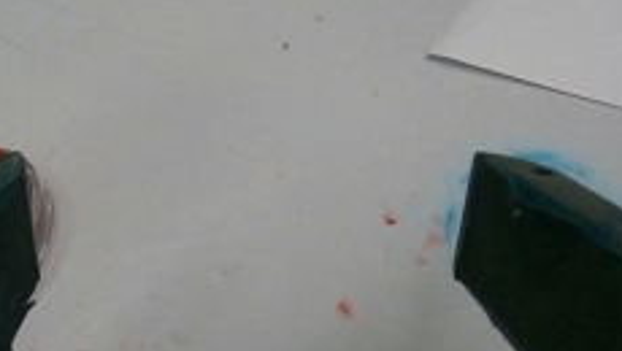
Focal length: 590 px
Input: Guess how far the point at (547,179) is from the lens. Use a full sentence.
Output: In camera coordinates, the point at (547,179) has a depth of 10.0 cm.
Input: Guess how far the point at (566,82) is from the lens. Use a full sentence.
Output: In camera coordinates, the point at (566,82) has a depth of 18.6 cm.
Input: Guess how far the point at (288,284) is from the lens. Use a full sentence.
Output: In camera coordinates, the point at (288,284) has a depth of 15.9 cm.
